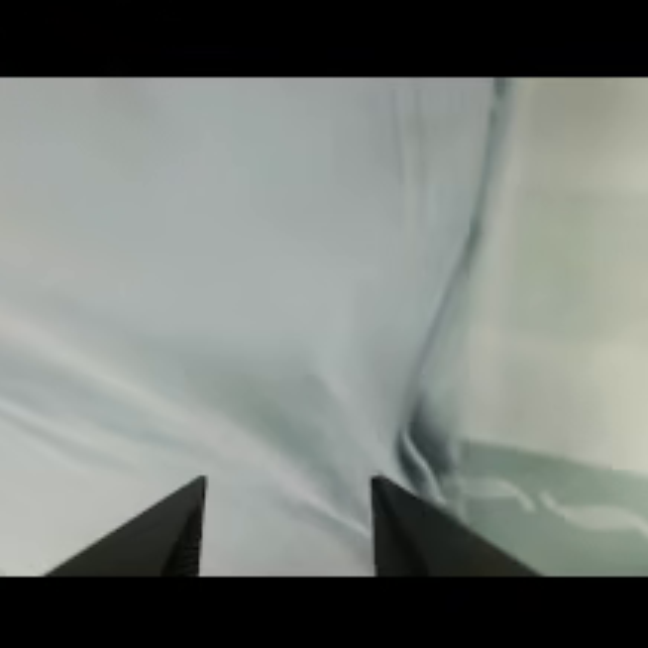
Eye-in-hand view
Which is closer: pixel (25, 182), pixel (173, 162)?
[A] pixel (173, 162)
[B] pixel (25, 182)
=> [A]
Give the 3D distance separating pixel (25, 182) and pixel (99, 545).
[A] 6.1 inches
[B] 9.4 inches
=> [A]
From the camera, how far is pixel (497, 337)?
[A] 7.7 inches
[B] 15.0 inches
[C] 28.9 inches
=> [A]
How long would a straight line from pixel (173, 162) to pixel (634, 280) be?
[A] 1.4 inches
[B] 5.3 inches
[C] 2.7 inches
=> [B]
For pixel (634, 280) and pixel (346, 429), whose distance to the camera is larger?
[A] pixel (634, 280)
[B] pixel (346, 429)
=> [B]
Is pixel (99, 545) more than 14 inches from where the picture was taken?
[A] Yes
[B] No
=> [B]
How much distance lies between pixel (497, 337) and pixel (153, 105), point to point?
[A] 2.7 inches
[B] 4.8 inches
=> [B]
